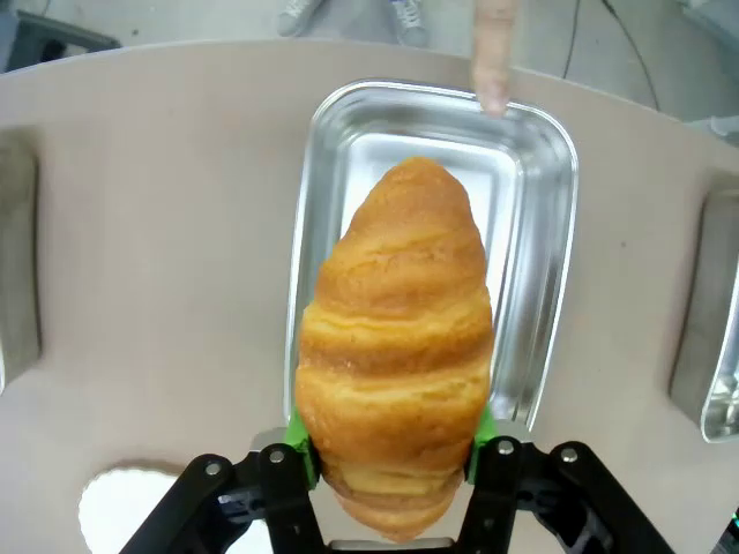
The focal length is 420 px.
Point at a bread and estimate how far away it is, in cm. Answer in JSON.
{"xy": [394, 375], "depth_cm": 10.3}
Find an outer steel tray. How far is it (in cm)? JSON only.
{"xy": [704, 391], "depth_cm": 20.6}
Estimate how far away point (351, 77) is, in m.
0.22
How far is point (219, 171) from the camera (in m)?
0.23
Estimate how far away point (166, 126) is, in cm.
22.4
